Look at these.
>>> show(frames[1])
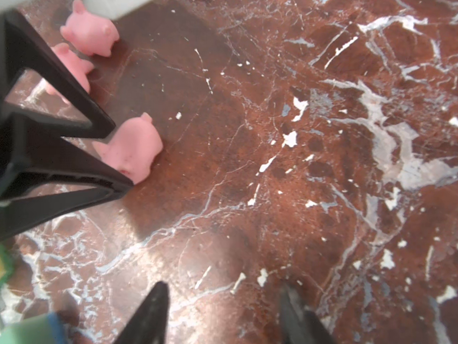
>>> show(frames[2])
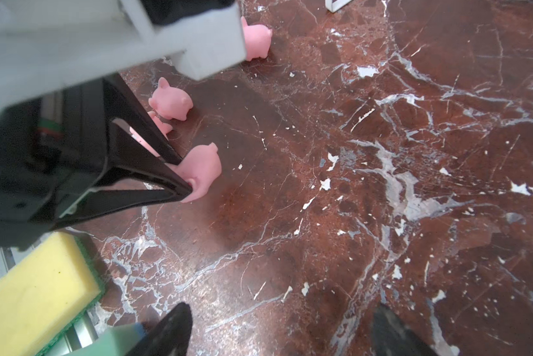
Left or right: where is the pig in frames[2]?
left
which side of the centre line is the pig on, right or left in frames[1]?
left
